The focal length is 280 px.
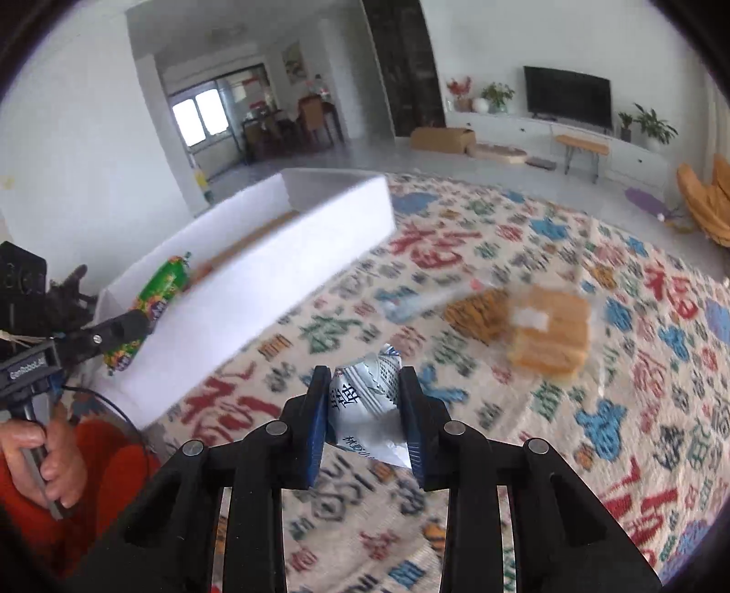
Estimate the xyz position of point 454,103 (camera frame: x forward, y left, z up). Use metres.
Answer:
(2.396, -1.018, 2.170)

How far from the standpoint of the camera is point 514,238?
370 mm

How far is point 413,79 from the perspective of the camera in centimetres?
242.9

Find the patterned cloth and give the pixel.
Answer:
(593, 411)

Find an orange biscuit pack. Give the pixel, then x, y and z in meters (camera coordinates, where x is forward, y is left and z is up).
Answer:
(479, 310), at (0.291, -0.130, -0.010)

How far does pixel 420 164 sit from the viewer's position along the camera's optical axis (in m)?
2.293

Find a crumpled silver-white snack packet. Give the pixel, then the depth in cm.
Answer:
(365,392), 9.3 cm

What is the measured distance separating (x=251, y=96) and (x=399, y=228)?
19.214ft

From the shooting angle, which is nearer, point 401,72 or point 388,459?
point 388,459

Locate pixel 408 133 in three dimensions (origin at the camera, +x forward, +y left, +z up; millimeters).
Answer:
(3007, -583, 2076)

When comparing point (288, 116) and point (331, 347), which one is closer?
point (331, 347)

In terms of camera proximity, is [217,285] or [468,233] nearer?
[217,285]

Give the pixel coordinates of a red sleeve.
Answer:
(114,490)

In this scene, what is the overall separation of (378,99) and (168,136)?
300.9cm

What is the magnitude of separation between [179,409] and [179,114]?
5.594 metres

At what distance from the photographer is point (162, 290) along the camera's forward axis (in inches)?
6.19

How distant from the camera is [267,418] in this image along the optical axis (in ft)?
0.815

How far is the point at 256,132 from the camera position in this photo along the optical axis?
4168mm

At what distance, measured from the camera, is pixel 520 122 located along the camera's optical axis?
191.7 centimetres

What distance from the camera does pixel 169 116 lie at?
2.283m

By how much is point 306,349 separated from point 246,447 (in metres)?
0.243
